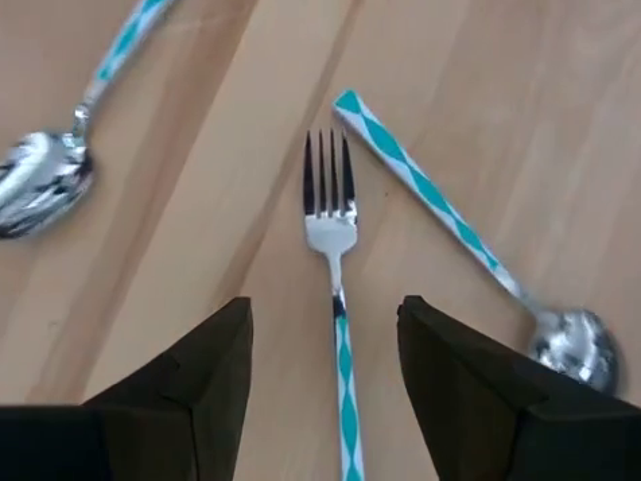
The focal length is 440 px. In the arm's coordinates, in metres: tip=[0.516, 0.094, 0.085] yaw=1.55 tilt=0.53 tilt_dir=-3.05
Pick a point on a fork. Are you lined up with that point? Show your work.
Fork: pixel (334, 287)
Spot straight below the gripper: (316, 314)
Gap right in the image ≈ 0.009 m
Gap up in the image ≈ 0.012 m
Image right, in the arm's axes = (cos(yaw), sin(yaw)) = (cos(1.55), sin(1.55)) = (0.021, 1.000)
Image up, in the arm's axes = (-sin(yaw), cos(yaw)) = (-1.000, 0.021)
Move = gap right * image right + gap up * image up = 0.009 * (0.021, 1.000) + 0.012 * (-1.000, 0.021) = (-0.012, 0.009) m
Target = tip + move = (0.516, 0.094) + (-0.012, 0.009) = (0.504, 0.103) m
Distance to move = sqrt((-0.012)^2 + 0.009^2) = 0.015 m
Lined up (within 0.02 m)? 0.015 < 0.02, so yes
